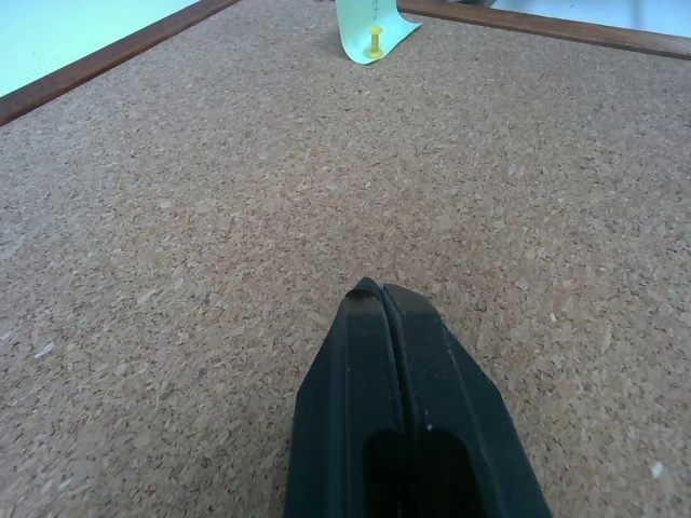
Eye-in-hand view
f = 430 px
Camera-to-yellow pushpin seen at x=375, y=49 range? Round it. Don't use digits.
Twenty centimetres
Camera-to-point at x=200, y=157 range? Round it. Don't use digits.
Fifteen centimetres
Camera-to-point at x=528, y=27 range? Round it. Don't use digits.
Twenty-one centimetres
Camera-to-point at x=322, y=86 range? Round it. Don't use digits.
Eighteen centimetres
Camera-to-point at x=541, y=360 range? Round it. Don't use digits.
Ten centimetres
Camera-to-point at x=276, y=80 range? Round it. Don't use digits.
Nineteen centimetres
What's the depth of the point at x=673, y=200 in this frame? Round it. Don't use digits.
Thirteen centimetres
